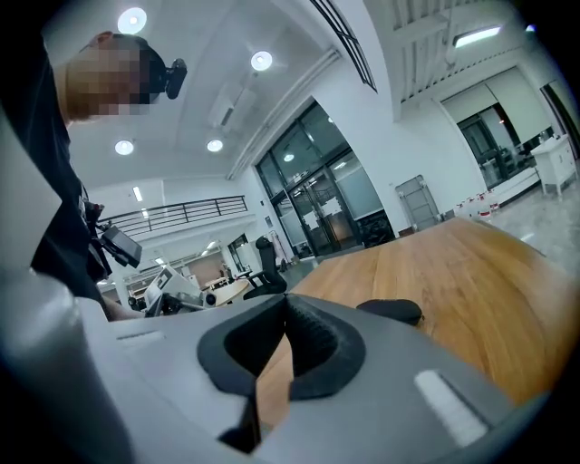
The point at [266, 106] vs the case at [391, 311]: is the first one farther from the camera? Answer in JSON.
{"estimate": true}
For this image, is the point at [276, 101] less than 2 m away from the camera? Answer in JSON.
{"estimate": false}
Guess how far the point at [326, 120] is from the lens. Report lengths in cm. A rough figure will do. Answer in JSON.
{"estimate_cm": 314}
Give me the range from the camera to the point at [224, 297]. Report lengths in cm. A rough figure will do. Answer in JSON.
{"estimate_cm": 124}
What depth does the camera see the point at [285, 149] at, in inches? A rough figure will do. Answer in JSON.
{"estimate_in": 168}
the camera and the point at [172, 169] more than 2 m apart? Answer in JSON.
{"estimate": true}
